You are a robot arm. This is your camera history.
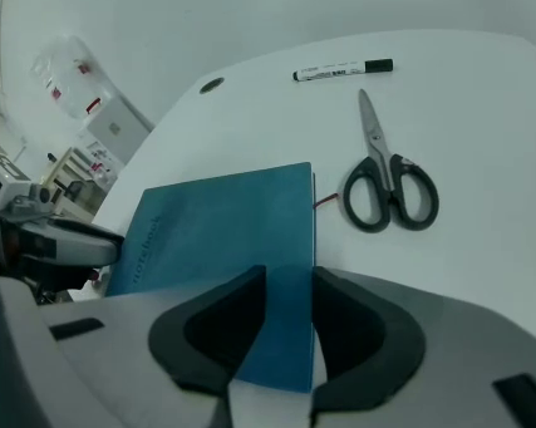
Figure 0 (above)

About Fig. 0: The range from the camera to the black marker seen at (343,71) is 8.2 in.
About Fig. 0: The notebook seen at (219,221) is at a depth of 6.0 in.
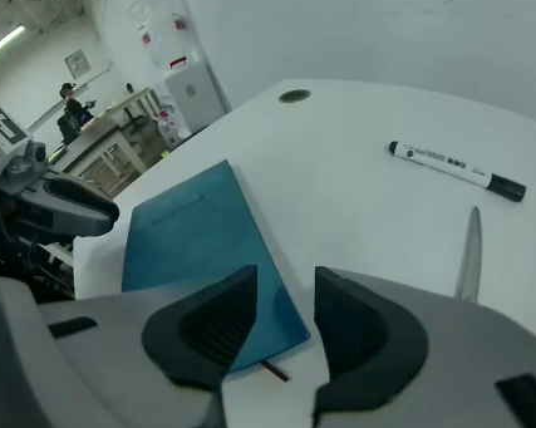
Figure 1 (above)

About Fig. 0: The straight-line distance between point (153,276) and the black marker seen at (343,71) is 13.3 in.
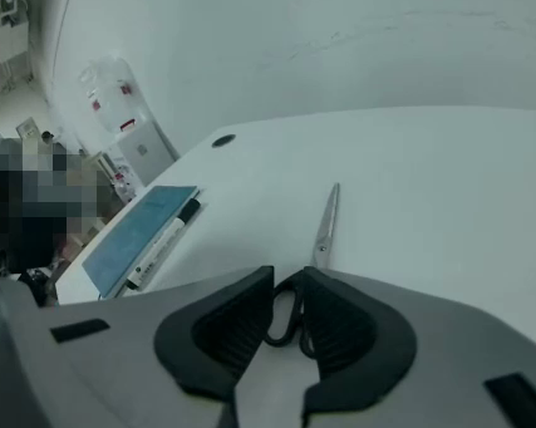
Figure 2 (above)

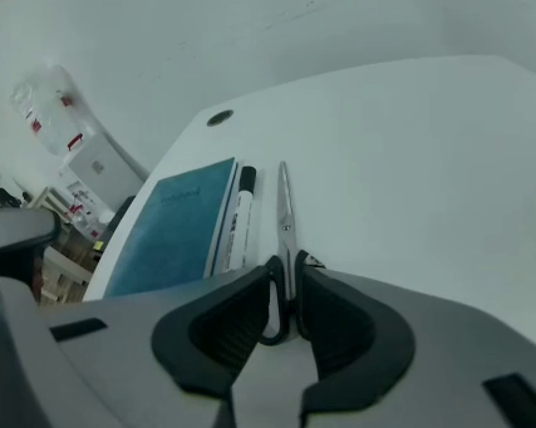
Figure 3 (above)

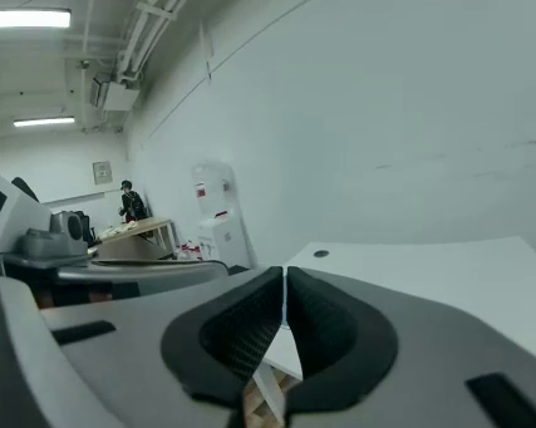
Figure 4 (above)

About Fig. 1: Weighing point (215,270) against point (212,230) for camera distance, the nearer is point (215,270).
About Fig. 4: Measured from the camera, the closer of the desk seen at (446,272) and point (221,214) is the desk seen at (446,272).
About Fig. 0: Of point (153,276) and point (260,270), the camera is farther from point (153,276).
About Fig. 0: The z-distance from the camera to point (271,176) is 5.9 in.
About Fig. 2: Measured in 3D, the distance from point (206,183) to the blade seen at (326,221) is 9.1 in.
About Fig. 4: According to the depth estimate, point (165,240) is 119.2 in from the camera.
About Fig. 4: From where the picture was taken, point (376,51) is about 23.6 in away.
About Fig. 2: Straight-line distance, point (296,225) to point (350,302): 5.4 in.
